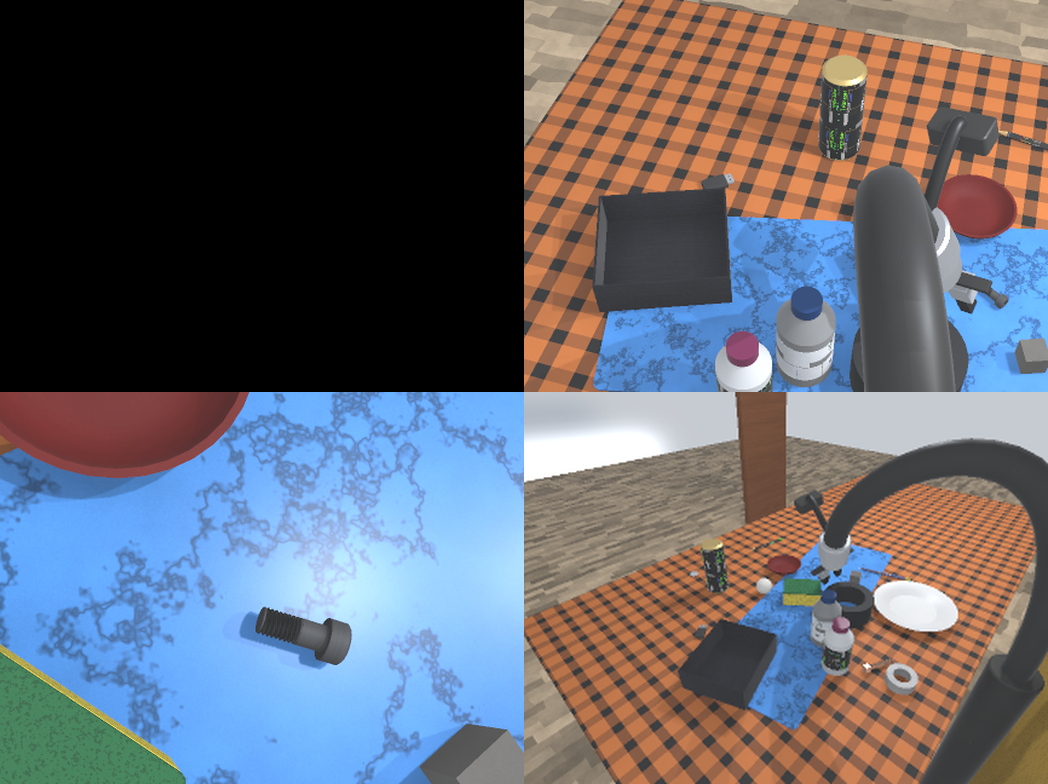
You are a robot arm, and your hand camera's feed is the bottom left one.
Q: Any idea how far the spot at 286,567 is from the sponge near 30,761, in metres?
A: around 0.11 metres
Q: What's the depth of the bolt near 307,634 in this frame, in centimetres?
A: around 22 centimetres
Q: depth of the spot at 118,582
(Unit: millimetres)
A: around 216 millimetres
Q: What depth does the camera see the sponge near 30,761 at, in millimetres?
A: around 166 millimetres
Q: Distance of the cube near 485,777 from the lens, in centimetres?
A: around 21 centimetres
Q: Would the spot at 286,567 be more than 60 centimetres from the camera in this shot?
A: no
